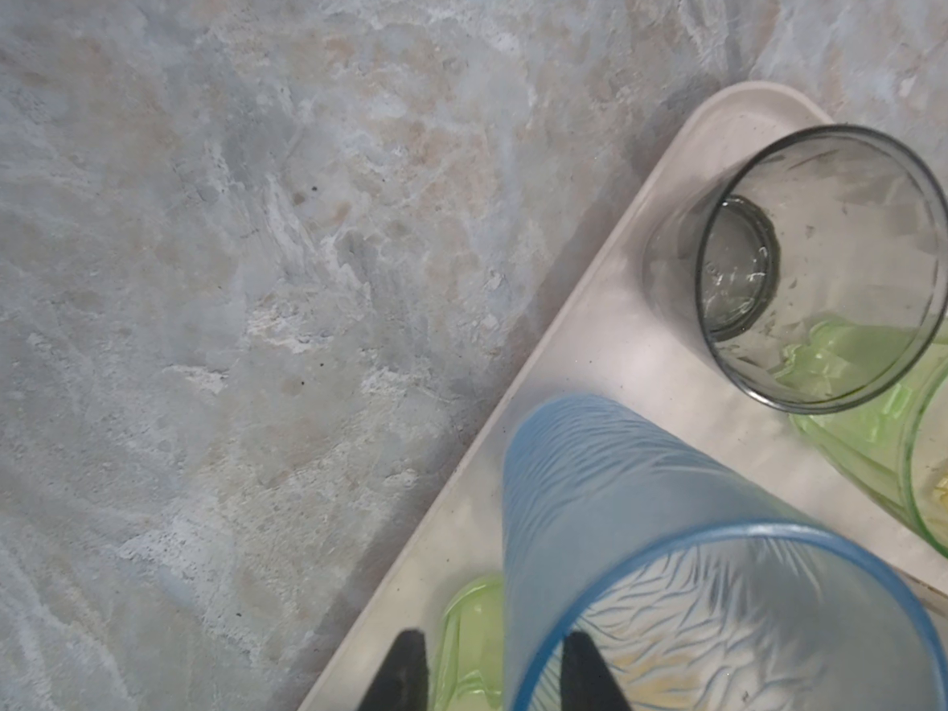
> From the jaws, how far left or right is the tray at [647, 371] (centimeters)? Tell me briefly.
Estimate: 6.3cm to the right.
> Determine the axial distance between the fingertips and the tray at [647, 371]. Report lengths in centimeters. Tell me briefly.
14.0cm.
